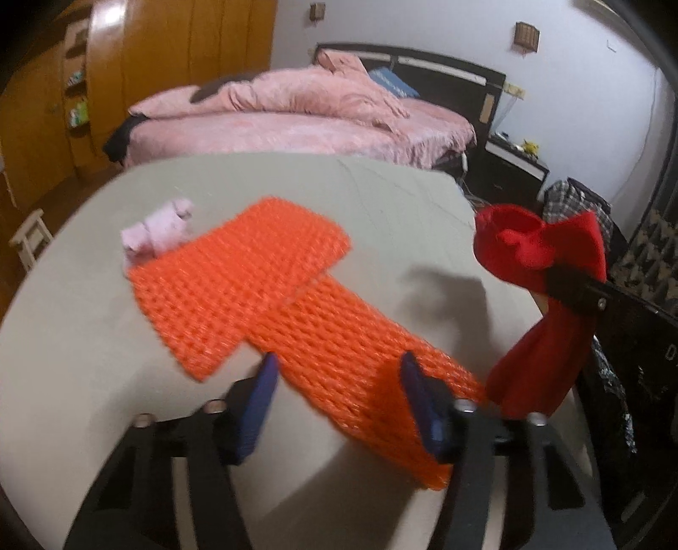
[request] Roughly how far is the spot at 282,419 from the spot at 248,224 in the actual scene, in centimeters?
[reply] 14.4 cm
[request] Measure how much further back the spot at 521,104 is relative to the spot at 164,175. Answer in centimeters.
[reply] 92.9 cm
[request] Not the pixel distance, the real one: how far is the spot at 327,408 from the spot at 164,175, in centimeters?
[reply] 37.4 cm
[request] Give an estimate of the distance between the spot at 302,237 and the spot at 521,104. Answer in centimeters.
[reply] 222.1 cm
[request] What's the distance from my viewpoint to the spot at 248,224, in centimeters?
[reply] 19.0 cm
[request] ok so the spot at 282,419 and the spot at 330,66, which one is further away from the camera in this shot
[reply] the spot at 330,66
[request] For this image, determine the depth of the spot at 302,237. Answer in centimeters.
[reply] 18.3 cm
